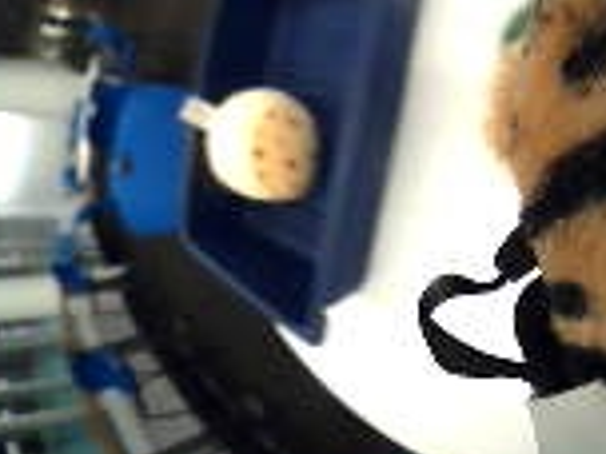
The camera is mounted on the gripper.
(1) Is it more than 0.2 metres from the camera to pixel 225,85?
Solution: Yes.
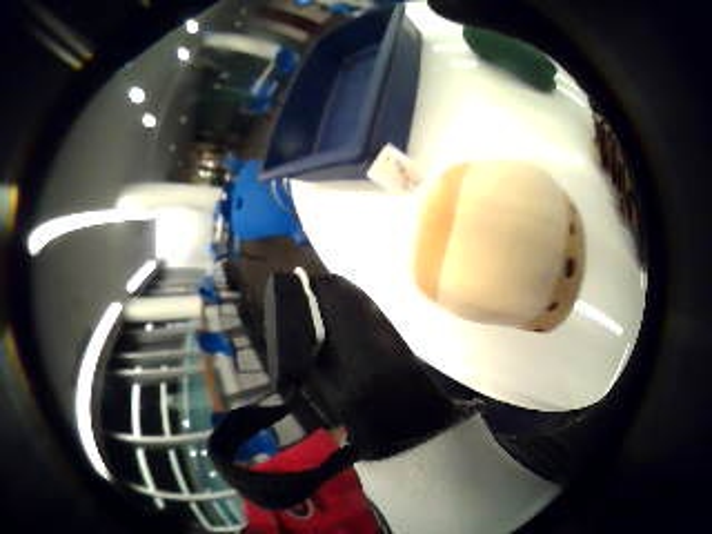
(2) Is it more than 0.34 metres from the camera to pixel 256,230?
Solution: Yes.
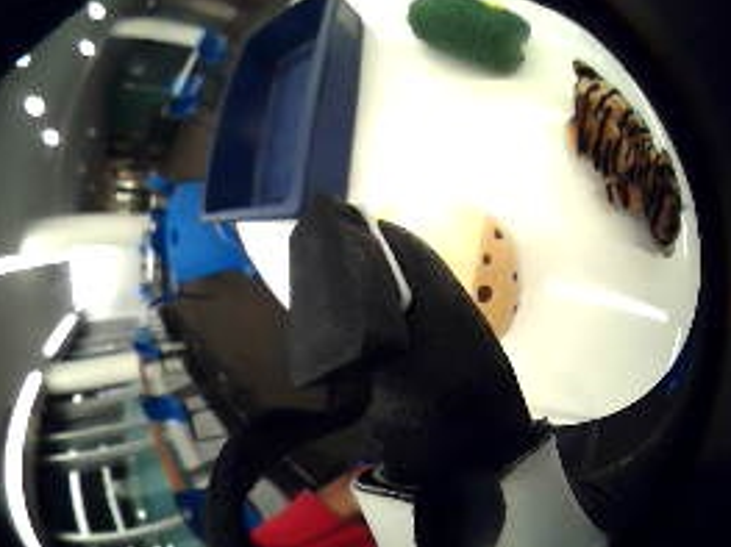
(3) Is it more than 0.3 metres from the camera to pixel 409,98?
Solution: No.
